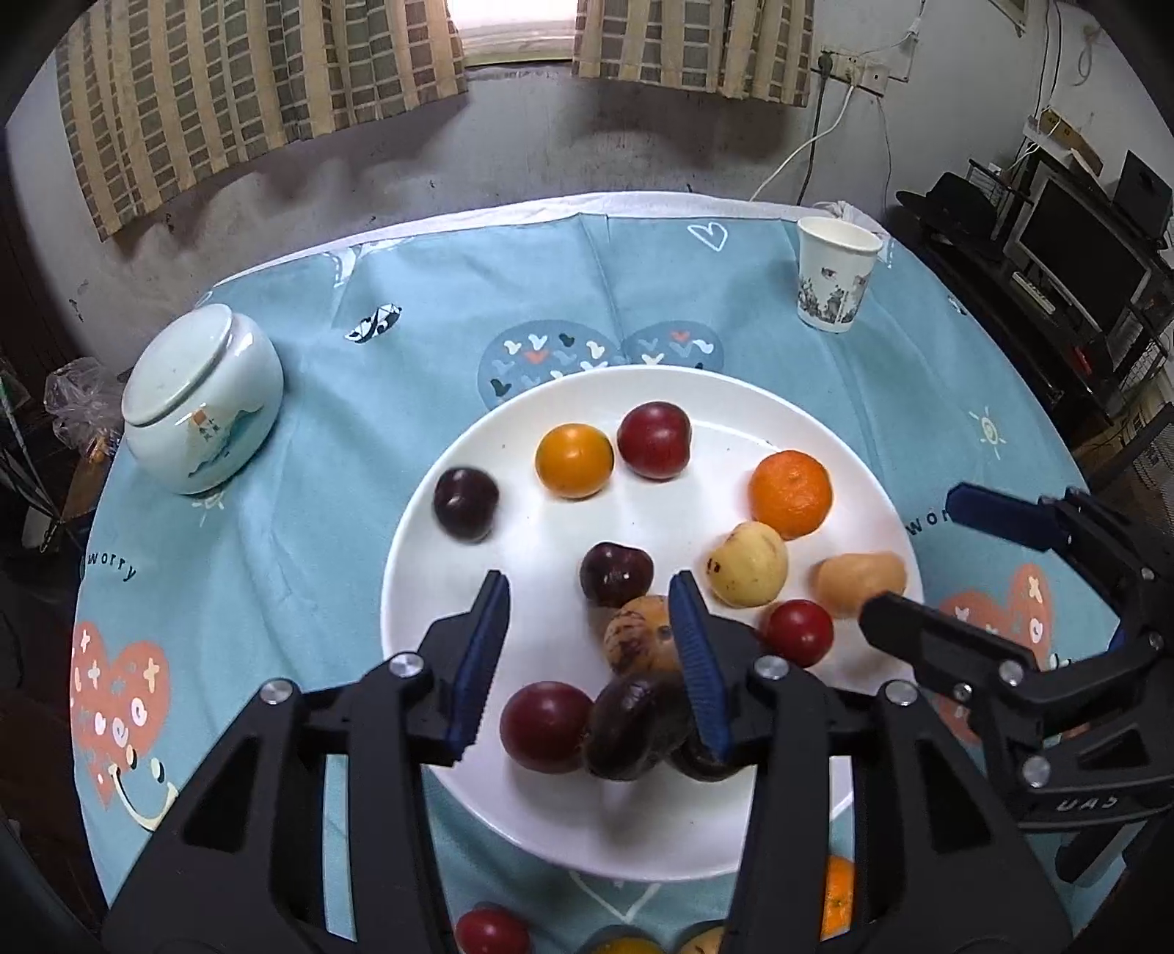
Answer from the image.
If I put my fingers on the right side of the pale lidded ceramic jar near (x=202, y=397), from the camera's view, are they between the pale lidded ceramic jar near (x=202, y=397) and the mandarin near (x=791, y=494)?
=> yes
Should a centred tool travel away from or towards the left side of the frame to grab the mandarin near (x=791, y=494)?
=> away from
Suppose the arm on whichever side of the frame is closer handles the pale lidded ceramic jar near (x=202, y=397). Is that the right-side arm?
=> no
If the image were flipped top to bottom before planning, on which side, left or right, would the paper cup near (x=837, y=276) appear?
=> right
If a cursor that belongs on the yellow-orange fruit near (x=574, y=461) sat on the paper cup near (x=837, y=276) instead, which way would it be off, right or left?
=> right
